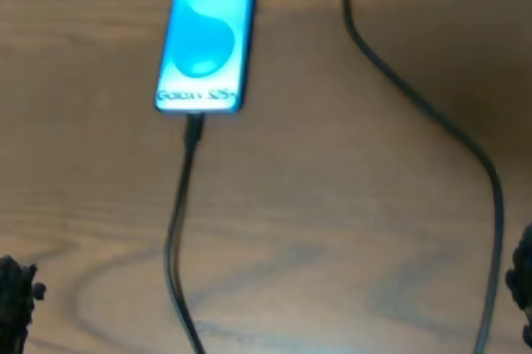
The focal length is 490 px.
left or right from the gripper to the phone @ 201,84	left
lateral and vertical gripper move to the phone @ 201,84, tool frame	4.1 cm left, then 7.2 cm down
